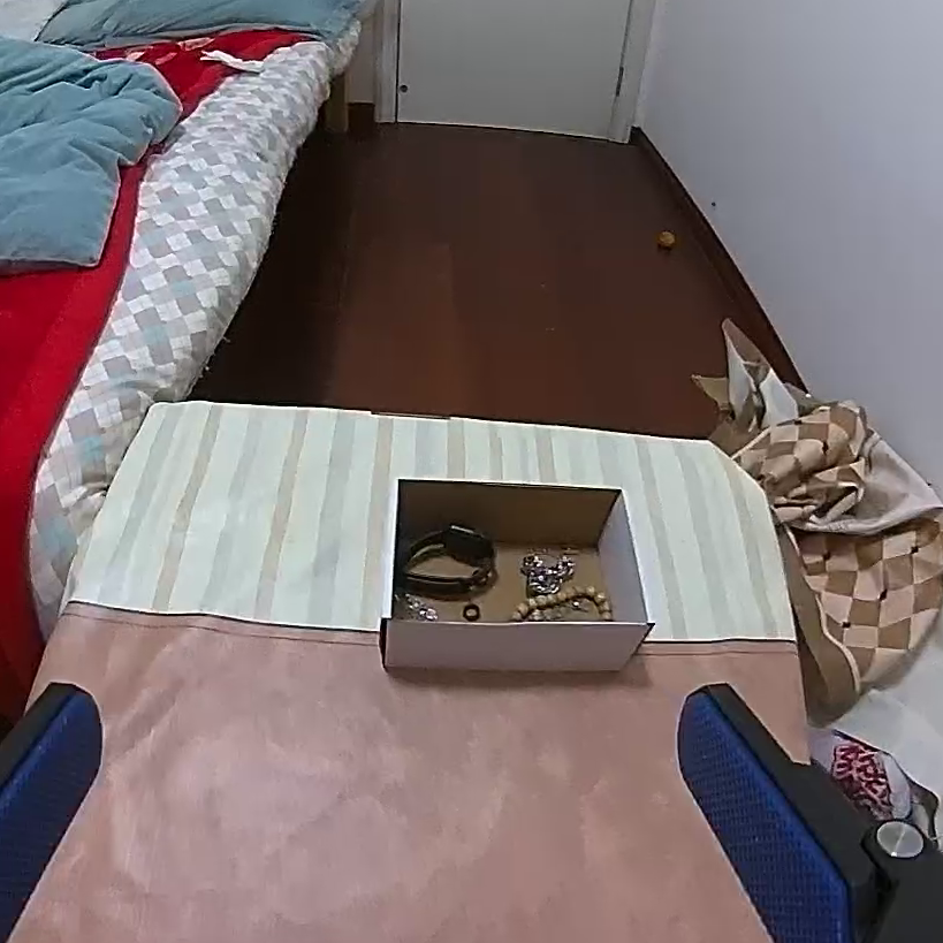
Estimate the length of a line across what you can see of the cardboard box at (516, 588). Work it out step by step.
True span ~ 13.8 cm
Endpoints: (515, 671), (519, 485)
Span in pixels = sqrt((519 - 515)**2 + (671 - 485)**2) = 186 px
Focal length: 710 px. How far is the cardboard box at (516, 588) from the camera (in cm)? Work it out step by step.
Depth = focal length * true span / span in pixels = 710 * 13.8 / 186 = 52.7 cm
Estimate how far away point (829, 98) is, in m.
1.052
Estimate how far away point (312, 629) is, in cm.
50.8
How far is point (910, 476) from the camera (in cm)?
84.3
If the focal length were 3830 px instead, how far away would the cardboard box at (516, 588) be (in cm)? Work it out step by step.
Depth = focal length * true span / span in pixels = 3830 * 13.8 / 186 = 284.2 cm
